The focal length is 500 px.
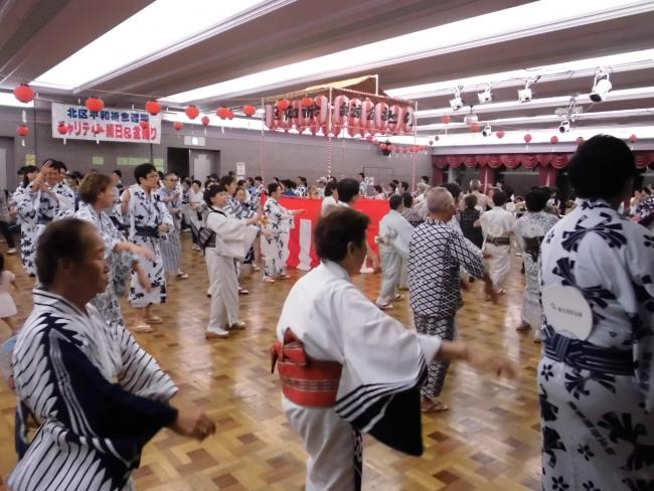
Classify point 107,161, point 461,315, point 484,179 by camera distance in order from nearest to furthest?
point 461,315
point 107,161
point 484,179

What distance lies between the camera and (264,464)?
238 centimetres

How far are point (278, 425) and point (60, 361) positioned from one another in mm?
1909

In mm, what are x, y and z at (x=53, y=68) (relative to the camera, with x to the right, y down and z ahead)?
(-4529, -2927, 8242)

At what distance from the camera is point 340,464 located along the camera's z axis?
1.59 m

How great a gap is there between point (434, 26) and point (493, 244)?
2478mm

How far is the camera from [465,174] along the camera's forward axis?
19.8 m

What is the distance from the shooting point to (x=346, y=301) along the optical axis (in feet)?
4.70

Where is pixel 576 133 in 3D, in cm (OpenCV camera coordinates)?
(741, -334, 1479)

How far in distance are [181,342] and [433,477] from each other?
99.1 inches

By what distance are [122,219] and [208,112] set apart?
29.1 ft

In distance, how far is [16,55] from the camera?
7055 mm

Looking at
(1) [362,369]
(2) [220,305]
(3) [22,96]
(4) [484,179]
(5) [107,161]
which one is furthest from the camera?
(4) [484,179]

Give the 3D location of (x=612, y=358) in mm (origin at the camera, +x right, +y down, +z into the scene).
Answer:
(786, 312, 1370)

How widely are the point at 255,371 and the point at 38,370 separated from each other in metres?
2.57

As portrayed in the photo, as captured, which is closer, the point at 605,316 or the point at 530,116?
the point at 605,316

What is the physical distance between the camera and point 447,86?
29.7 feet

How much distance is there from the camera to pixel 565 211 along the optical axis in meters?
10.8

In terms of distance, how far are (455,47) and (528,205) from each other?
9.22ft

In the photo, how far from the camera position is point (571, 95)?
9172 millimetres

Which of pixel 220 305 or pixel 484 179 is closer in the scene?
pixel 220 305

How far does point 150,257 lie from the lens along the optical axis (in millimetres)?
2881

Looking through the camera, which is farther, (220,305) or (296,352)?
(220,305)
